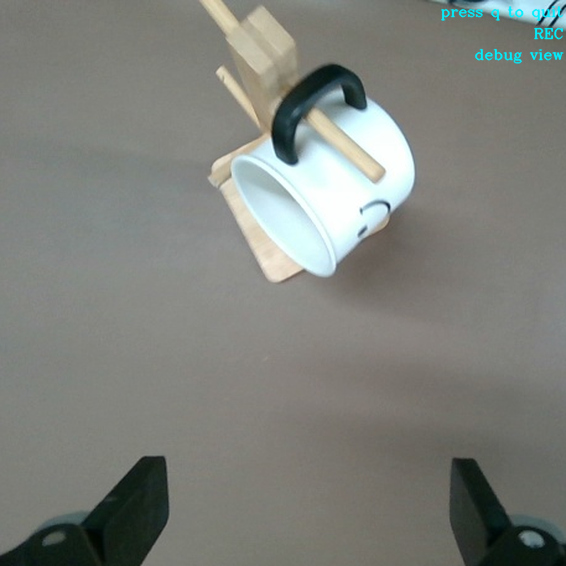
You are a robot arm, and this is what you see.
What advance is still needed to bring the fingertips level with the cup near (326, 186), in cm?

about 12.3 cm

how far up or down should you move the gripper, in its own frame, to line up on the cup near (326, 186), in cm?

up 11.9 cm

